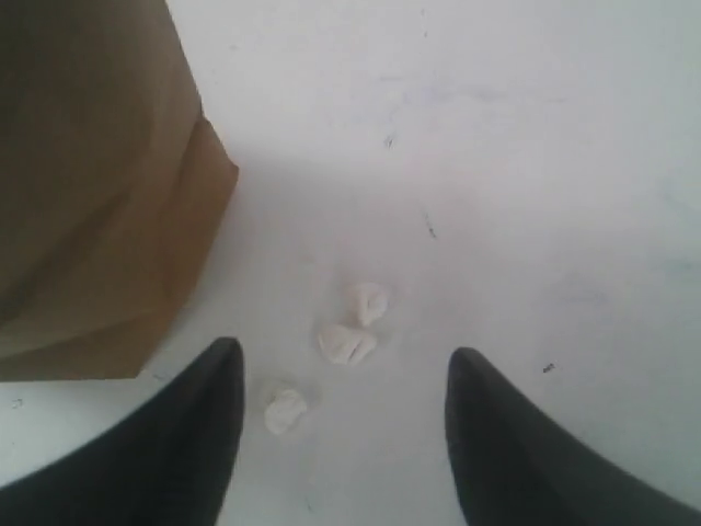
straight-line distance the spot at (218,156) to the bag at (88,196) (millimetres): 145
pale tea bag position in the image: not found
